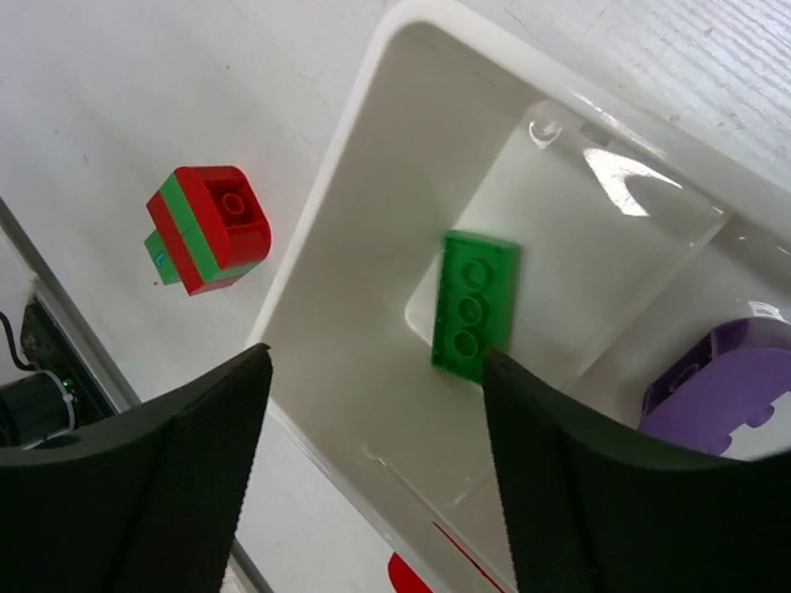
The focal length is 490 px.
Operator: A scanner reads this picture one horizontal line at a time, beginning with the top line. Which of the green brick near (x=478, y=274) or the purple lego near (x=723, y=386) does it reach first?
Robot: the green brick
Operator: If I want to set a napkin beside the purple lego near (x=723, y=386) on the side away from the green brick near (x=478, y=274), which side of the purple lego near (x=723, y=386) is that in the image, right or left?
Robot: right
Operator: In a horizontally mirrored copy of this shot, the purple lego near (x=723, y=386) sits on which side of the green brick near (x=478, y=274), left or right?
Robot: left
